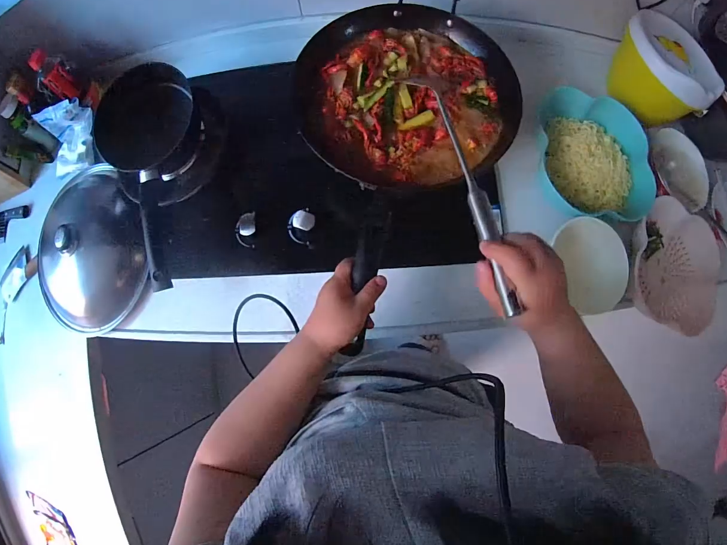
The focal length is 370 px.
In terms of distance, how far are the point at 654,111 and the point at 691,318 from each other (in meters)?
0.400

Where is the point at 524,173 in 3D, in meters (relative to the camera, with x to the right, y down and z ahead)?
(0.252, -0.155, 0.530)

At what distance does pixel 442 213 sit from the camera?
44.5 centimetres

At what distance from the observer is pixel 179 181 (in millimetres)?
558

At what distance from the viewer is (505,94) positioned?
472 mm

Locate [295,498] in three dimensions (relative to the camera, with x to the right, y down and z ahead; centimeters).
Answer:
(-4.8, 15.2, 21.3)

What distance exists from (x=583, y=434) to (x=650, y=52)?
625mm

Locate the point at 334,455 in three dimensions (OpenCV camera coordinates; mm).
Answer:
(-22, 129, 240)

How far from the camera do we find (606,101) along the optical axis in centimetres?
55.4

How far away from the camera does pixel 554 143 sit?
570mm

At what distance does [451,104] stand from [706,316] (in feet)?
2.026

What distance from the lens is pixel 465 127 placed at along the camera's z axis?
0.477 metres

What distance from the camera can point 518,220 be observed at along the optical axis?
1.774ft

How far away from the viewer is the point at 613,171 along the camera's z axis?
521mm

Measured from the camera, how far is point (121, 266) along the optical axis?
56.1 centimetres

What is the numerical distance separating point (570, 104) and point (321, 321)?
0.583m

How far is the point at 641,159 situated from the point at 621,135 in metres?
0.065

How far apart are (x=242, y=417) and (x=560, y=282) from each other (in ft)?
1.138
